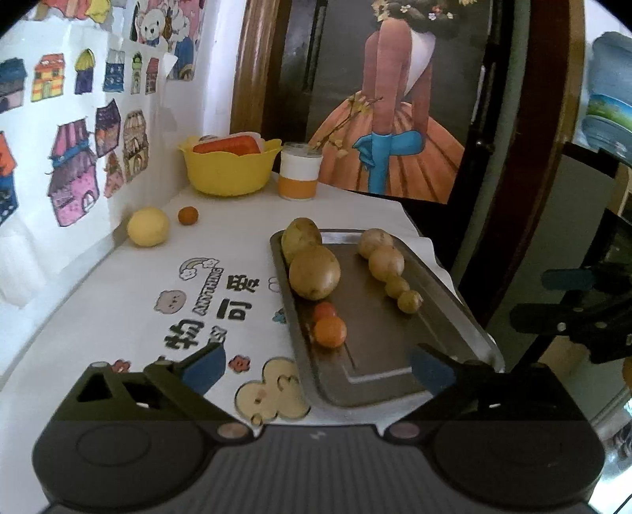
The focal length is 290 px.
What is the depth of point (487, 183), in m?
1.002
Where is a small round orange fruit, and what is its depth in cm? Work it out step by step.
Location: (330, 331)
Edges: (313, 332), (346, 332)
Apparent size = 346 - 313 = 33 px
Physical size ≈ 3.0 cm
Distance from the camera = focal length * physical size / apparent size = 290 * 3.0 / 33 = 26.4 cm
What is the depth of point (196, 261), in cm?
35.6
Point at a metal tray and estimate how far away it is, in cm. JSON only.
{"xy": [369, 370], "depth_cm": 25.2}
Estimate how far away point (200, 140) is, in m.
0.546
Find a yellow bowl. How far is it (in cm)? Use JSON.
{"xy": [222, 174], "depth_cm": 48.4}
